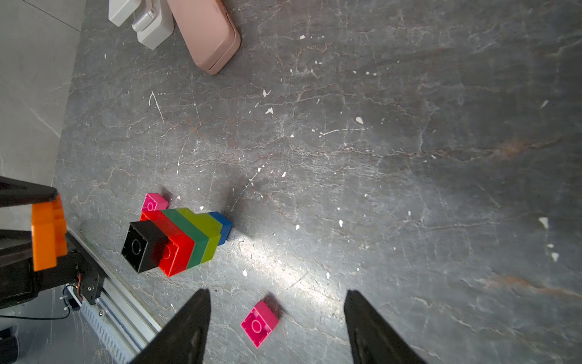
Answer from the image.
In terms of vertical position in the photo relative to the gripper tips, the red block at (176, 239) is further up.
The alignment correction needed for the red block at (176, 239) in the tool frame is 0.11 m to the left and 0.05 m down.
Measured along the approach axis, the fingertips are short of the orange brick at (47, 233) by 0.05 m.
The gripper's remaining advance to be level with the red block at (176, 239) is 0.10 m.
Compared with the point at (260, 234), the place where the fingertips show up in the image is lower.
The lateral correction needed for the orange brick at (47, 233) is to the left.
